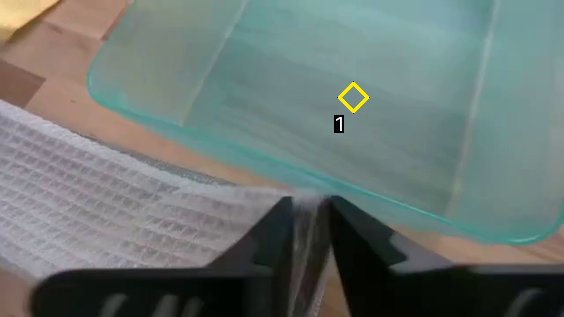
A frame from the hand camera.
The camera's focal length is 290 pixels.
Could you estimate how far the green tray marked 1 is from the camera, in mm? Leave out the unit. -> 180
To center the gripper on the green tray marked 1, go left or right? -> right
